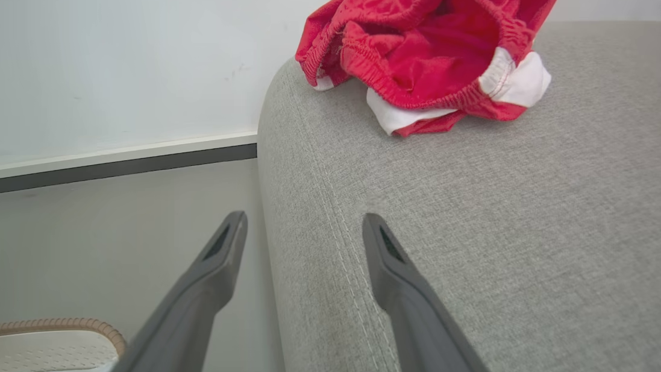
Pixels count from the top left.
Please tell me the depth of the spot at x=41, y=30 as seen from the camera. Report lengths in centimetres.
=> 41.6cm
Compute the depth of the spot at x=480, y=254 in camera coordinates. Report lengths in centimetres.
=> 13.2cm
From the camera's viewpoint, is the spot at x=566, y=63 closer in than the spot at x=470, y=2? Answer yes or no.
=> No
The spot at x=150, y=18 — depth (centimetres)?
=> 45.5cm
